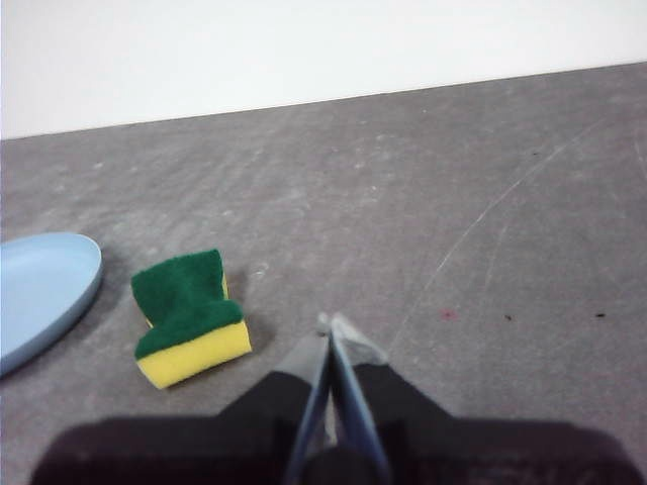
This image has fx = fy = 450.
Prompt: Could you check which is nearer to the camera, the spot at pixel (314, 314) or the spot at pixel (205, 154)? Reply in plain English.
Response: Of the spot at pixel (314, 314) and the spot at pixel (205, 154), the shallower in depth is the spot at pixel (314, 314).

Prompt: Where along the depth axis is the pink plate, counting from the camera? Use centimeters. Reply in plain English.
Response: This photo doesn't show any pink plate.

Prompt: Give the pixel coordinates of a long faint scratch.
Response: (482, 217)

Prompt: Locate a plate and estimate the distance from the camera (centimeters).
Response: (41, 293), 40.4 centimeters

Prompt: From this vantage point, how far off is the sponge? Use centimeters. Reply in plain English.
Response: The distance between the camera and the sponge comes out to 29.3 centimeters.

